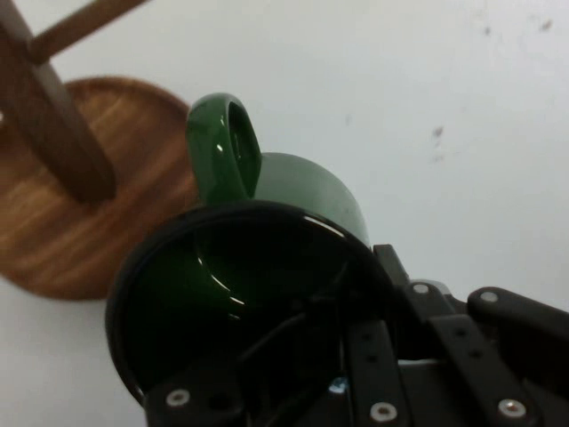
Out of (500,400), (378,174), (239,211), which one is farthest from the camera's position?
(378,174)

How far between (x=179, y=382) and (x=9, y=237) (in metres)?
0.226

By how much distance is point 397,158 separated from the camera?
0.380m

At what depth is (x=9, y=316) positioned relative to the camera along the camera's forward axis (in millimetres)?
301

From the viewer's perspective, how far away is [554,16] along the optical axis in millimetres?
440

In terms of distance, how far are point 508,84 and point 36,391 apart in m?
0.378

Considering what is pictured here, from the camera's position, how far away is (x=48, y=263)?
0.972ft

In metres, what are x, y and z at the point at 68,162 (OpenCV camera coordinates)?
(-0.105, -0.024, 0.261)

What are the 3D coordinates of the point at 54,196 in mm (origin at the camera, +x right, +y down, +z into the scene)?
(-130, -9, 307)

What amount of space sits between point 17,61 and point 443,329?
0.179m

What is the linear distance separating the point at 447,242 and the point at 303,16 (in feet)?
0.676

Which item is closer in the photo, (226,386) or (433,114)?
(226,386)

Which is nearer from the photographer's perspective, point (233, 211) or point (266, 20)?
point (233, 211)

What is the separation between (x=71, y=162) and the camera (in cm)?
26.2

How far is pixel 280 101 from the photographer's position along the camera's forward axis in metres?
0.391

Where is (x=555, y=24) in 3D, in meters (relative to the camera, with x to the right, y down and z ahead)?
(0.217, -0.152, 0.436)

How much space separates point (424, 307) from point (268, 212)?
0.048m

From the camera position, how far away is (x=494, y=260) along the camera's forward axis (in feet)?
1.172

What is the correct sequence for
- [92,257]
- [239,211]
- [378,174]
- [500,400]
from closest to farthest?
[500,400] → [239,211] → [92,257] → [378,174]

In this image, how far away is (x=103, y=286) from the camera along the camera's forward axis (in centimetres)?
30.1

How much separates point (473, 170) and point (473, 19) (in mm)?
135

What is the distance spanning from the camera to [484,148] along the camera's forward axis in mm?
389
